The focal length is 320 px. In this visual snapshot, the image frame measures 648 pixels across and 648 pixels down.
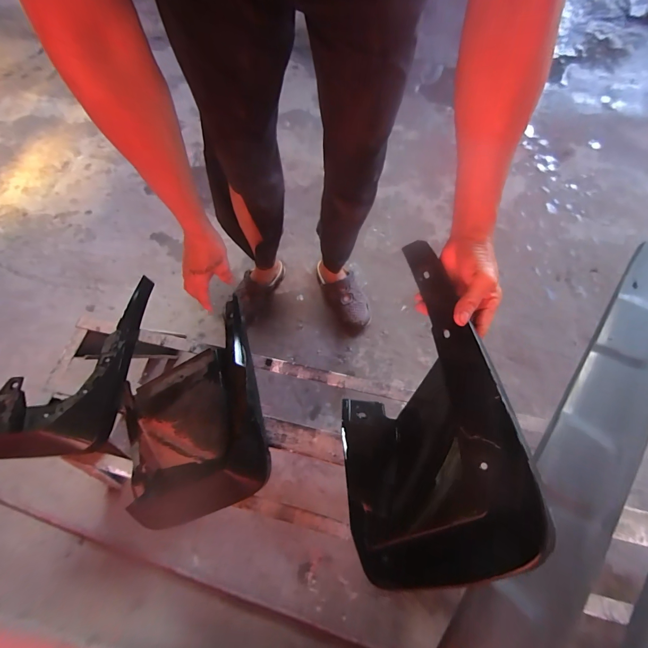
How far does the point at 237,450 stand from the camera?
21.93 inches

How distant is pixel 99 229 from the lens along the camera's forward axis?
116.3 centimetres

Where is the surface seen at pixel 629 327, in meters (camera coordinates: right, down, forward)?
(0.560, 0.007, 0.595)

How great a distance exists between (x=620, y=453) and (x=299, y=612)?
72.0cm

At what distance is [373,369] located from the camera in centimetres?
92.9

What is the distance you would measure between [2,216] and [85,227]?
1.185ft

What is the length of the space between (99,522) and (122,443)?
0.768 ft

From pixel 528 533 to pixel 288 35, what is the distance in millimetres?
783

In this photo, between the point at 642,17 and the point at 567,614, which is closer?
the point at 567,614

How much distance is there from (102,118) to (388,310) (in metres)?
0.832

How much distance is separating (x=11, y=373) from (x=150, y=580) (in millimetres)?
749

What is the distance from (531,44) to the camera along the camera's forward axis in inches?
12.19

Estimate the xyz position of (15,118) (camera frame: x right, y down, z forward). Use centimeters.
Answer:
(-134.2, -89.4, 140.9)

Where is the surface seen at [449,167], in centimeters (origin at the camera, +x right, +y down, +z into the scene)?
(48.6, -60.8, 125.6)

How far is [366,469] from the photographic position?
1.563 ft

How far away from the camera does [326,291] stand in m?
1.057

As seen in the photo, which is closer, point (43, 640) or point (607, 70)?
point (43, 640)

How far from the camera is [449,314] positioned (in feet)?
1.406

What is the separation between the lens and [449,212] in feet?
3.860

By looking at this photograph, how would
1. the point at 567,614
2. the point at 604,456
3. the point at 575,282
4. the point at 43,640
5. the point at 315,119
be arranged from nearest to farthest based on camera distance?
the point at 567,614
the point at 604,456
the point at 43,640
the point at 575,282
the point at 315,119

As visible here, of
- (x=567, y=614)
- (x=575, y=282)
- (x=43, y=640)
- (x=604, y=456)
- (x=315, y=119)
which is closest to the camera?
(x=567, y=614)

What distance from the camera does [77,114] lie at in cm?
136.9
